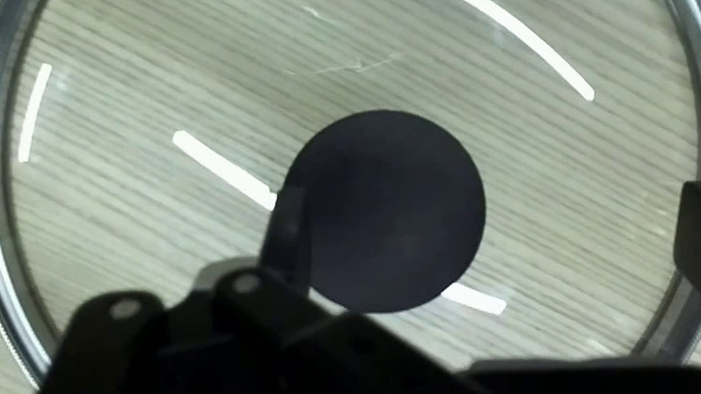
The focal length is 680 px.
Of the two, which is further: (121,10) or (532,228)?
(532,228)

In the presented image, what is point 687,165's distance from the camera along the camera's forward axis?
25.9 centimetres

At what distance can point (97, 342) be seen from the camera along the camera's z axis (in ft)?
0.33

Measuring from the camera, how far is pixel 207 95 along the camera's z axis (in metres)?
0.25

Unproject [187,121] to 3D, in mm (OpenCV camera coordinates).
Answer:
(-59, -28, 248)

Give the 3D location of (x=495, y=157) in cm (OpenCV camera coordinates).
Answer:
(5.5, -1.5, 25.5)

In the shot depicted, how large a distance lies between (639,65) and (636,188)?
0.153ft

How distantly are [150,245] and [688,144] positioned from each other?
0.677 ft

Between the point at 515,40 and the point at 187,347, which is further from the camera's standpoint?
the point at 515,40

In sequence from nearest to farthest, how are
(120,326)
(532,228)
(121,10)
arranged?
1. (120,326)
2. (121,10)
3. (532,228)

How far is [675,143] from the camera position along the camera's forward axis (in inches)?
10.12

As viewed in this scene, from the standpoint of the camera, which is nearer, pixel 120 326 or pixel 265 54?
pixel 120 326

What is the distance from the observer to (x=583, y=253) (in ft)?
0.87

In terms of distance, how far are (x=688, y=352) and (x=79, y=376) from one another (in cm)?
24.3

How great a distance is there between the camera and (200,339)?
4.30 inches

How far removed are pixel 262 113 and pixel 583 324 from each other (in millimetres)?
149

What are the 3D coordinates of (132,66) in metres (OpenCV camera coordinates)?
(-0.078, -0.047, 0.243)

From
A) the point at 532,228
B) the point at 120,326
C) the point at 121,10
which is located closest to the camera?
the point at 120,326

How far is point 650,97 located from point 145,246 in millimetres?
197

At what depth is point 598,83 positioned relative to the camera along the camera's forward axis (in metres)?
0.25

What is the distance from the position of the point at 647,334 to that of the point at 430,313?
0.285ft

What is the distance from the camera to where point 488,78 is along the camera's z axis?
0.817 feet

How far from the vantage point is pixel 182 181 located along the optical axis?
252 mm
